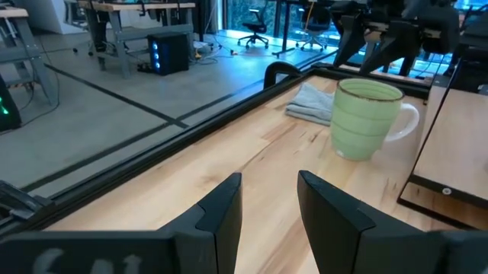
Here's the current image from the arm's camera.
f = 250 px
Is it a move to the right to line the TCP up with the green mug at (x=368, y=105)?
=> Yes.
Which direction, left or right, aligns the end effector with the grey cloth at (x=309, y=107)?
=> Right.
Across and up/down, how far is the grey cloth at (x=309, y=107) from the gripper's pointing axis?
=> Right: 11.3 centimetres / down: 5.3 centimetres.
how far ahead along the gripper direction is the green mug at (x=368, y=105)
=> 21.2 centimetres.
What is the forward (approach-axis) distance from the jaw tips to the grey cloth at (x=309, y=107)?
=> 38.8 centimetres.
